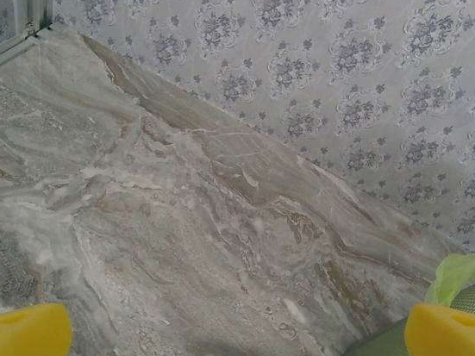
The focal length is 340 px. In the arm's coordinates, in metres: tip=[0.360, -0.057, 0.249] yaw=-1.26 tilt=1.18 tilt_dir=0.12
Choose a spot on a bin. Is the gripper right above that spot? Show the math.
Bin: at (471, 290)
Where the gripper would land: below the picture
Gap right in the picture ≈ 0.210 m
Gap up in the picture ≈ 0.070 m
Picture right, in the arm's axes = (cos(yaw), sin(yaw)) = (cos(-1.26), sin(-1.26)) = (0.306, -0.952)
Picture up, in the arm's axes = (-sin(yaw), cos(yaw)) = (0.952, 0.306)
Move = gap right × picture right + gap up × picture up = 0.210 × (0.306, -0.952) + 0.070 × (0.952, 0.306) = (0.131, -0.178) m
Target = tip + move = (0.360, -0.057) + (0.131, -0.178) = (0.491, -0.235) m
Distance to move = √(0.131² + (-0.178)²) = 0.221 m
Lined up (within 0.02 m)? 0.221 ≥ 0.02, so no
